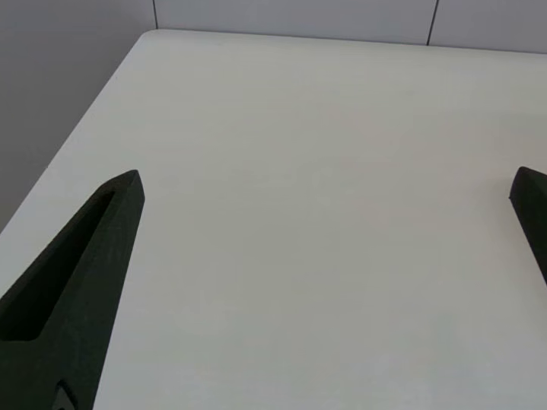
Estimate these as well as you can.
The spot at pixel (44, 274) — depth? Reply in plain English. The spot at pixel (44, 274) has a depth from the camera of 87 mm.
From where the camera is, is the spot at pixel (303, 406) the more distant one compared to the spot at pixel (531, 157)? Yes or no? no
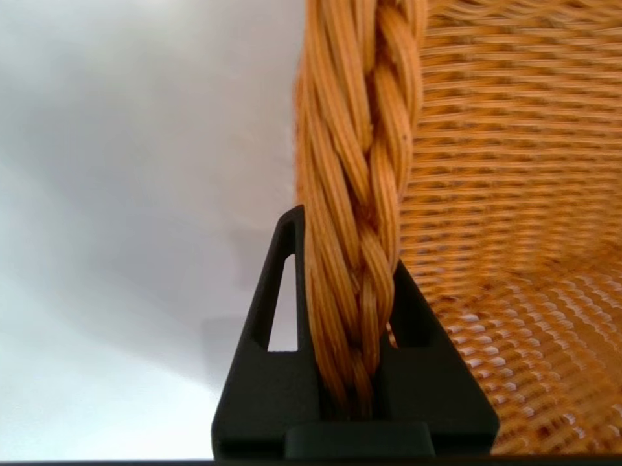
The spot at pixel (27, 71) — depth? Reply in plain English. The spot at pixel (27, 71) has a depth from the camera of 123 mm.
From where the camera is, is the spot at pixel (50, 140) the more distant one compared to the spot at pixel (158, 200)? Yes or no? no
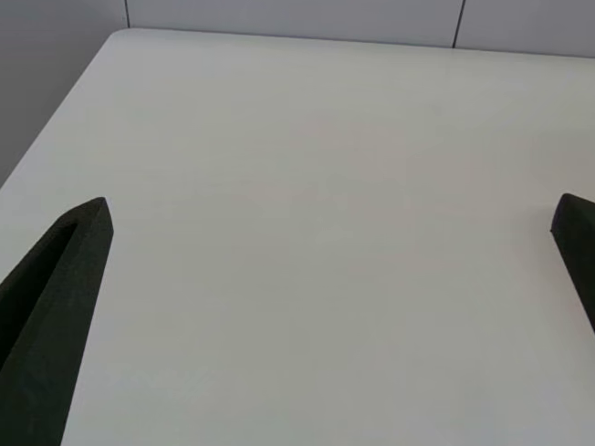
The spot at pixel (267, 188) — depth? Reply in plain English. The spot at pixel (267, 188) has a depth from the camera of 486 mm.
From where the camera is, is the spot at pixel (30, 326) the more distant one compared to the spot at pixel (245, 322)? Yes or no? no
